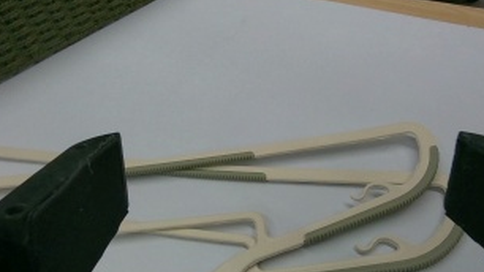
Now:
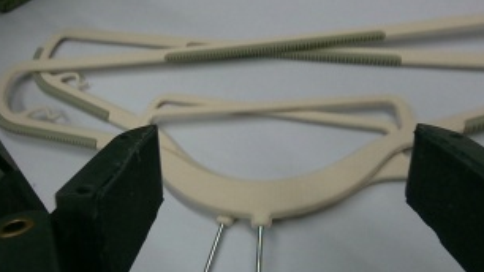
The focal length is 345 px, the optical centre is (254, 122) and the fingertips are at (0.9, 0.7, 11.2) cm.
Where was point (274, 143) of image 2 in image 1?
[156, 261]
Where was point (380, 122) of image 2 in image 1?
[242, 237]
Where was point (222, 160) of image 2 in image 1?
out of view
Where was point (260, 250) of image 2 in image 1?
out of view
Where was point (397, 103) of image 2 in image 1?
[256, 220]
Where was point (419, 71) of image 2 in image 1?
[280, 186]
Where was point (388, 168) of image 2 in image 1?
out of view
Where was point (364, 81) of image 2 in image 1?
[235, 197]
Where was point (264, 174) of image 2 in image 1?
out of view
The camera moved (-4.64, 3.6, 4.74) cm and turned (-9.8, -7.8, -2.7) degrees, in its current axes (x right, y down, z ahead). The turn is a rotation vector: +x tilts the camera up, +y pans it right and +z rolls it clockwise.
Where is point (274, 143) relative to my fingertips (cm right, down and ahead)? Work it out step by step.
In image 1: (156, 261)
Lens distortion: small
With the camera's turn undone = (156, 261) rotated by (9.8, 7.8, 2.7) degrees = (204, 190)
Parallax in x = 204 - 274 = -70 px
Pixels from centre = 204 - 254 = -50 px
Depth = (focal length × move right - pixels from centre × move ahead) / parallax = (345 × (-4.64) - (-50) × 4.74) / (-70) = (-1600.8 - (-237)) / (-70) = -1363.8 / (-70) = 19.5 cm
Right of the camera = (x - centre x) × depth / focal length = (274 - 254) × 19.5 / 345 = 1.1 cm
Down from the camera = (y - centre y) × depth / focal length = (143 - 122) × 19.5 / 345 = 1.2 cm
Offset = (right, down, depth) - fingertips = (1.1, 1.2, 19.5) - (0.9, 0.7, 11.2) = (0.2, 0.5, 8.3) cm
If I closed now, would that point be between the fingertips? no
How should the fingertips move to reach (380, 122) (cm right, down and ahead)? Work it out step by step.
In image 1: (242, 237)
Lens distortion: small
With the camera's turn undone = (242, 237) rotated by (9.8, 7.8, 2.7) degrees = (285, 175)
Parallax in x = 285 - 380 = -95 px
Pixels from centre = 285 - 254 = 31 px
Depth = (focal length × move right - pixels from centre × move ahead) / parallax = (345 × (-4.64) - 31 × 4.74) / (-95) = (-1600.8 - 146.94) / (-95) = -1747.74 / (-95) = 18.4 cm
Right of the camera = (x - centre x) × depth / focal length = (380 - 254) × 18.4 / 345 = 6.7 cm
Down from the camera = (y - centre y) × depth / focal length = (122 - 122) × 18.4 / 345 = 0.0 cm
Offset = (right, down, depth) - fingertips = (6.7, 0.0, 18.4) - (0.9, 0.7, 11.2) = (5.8, -0.7, 7.2) cm
If I closed now, would that point be between the fingertips? no
